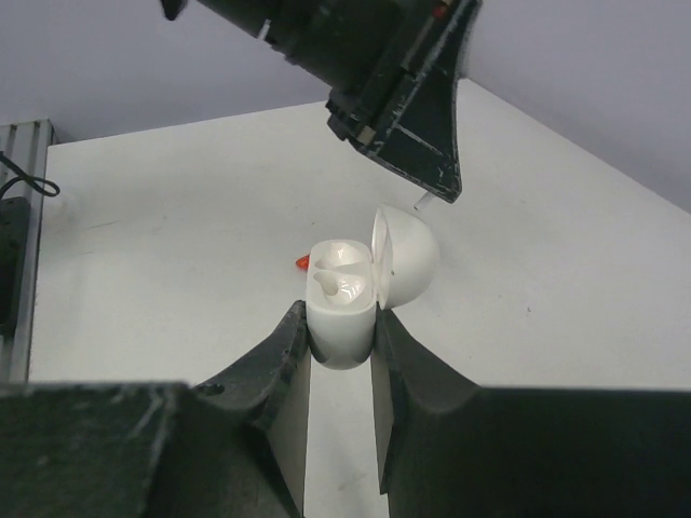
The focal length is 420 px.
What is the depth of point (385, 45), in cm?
21.8
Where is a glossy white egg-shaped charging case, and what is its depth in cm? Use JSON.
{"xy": [351, 277], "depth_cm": 12.9}
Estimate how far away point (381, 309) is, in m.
0.127
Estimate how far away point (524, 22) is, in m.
0.670
